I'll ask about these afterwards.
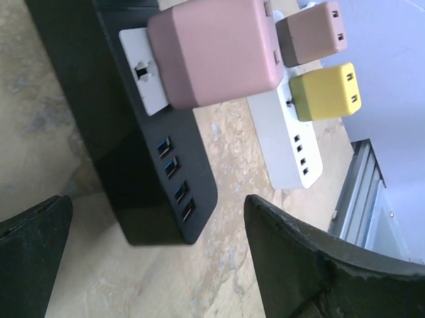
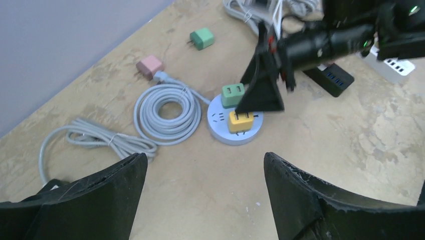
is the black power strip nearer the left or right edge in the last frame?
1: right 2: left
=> 1
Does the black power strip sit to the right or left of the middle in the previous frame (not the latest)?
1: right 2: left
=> 2
